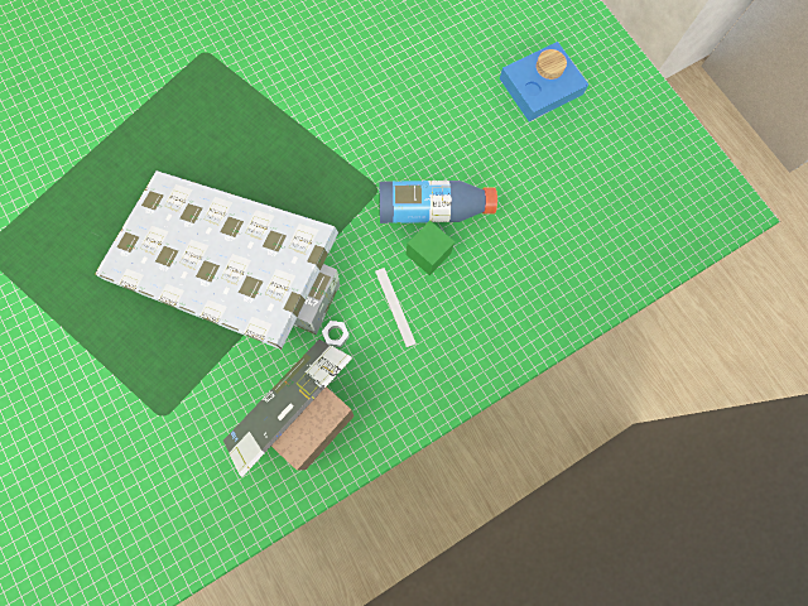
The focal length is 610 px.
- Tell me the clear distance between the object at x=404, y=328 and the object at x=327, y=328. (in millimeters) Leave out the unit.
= 55
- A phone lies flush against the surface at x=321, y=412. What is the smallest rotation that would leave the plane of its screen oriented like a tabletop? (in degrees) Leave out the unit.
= 0
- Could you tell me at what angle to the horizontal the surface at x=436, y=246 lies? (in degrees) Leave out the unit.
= 0
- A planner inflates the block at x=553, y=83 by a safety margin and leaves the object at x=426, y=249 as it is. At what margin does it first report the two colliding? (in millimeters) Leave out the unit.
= 197
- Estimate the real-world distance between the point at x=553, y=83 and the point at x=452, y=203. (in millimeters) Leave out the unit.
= 217
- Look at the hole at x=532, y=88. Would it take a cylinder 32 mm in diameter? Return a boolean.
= False
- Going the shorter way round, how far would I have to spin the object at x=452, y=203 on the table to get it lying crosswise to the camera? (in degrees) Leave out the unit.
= 2
